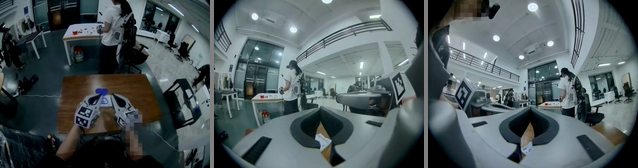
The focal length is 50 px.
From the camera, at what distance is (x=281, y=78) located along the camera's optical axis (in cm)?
318.1

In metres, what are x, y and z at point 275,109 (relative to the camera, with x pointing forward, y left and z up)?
(1.785, 1.980, -1.169)

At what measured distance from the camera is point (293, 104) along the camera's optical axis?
34.06 inches

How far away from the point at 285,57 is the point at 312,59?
2.47m

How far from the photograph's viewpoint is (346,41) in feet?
4.36

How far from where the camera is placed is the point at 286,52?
3.18m

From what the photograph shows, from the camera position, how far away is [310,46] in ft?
9.40

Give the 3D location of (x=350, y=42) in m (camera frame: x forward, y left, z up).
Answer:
(1.248, -1.019, 1.361)

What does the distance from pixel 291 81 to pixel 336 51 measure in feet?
5.66

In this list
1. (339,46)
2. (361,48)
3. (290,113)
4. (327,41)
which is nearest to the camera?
(290,113)

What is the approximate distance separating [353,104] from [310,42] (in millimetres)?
4127

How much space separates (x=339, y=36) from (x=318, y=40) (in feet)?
4.52

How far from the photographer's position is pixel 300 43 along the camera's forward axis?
3.44 metres

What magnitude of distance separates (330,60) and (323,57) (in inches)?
27.58

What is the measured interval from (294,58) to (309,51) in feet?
5.56

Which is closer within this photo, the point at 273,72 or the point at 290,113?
the point at 290,113

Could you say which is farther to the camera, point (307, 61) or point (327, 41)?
point (307, 61)

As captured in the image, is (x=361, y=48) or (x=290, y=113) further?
(x=361, y=48)

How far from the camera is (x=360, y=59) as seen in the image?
7.133 feet

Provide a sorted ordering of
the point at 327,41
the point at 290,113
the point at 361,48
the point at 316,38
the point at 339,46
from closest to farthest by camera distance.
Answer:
the point at 290,113 → the point at 361,48 → the point at 339,46 → the point at 327,41 → the point at 316,38

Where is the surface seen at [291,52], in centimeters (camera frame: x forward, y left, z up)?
(348.1, 220.5, 252.0)

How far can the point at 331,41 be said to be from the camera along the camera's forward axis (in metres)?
1.90

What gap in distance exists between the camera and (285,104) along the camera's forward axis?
835 mm
